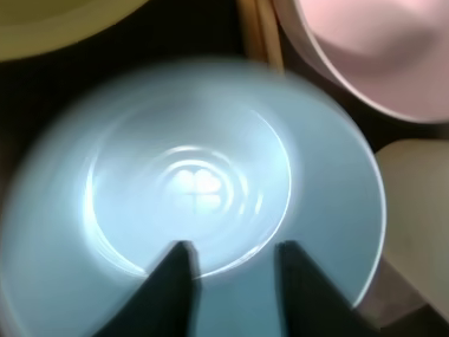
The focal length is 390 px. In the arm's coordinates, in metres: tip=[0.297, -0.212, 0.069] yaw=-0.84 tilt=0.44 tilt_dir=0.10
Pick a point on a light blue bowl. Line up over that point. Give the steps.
Light blue bowl: pixel (209, 154)
Going straight down, the gripper lands at: (189, 194)
Gap right in the image ≈ 0.007 m
Gap up in the image ≈ 0.017 m
Image right, in the arm's axes = (cos(yaw), sin(yaw)) = (cos(-0.84), sin(-0.84)) = (0.667, -0.745)
Image up, in the arm's axes = (-sin(yaw), cos(yaw)) = (0.745, 0.667)
Move = gap right × image right + gap up × image up = 0.007 × (0.667, -0.745) + 0.017 × (0.745, 0.667) = (0.017, 0.006) m
New position = tip + move = (0.297, -0.212) + (0.017, 0.006) = (0.314, -0.206) m
Length of the move = √(0.017² + 0.006²) = 0.018 m
Lined up before the move (within 0.02 m)? 0.018 < 0.02, so yes
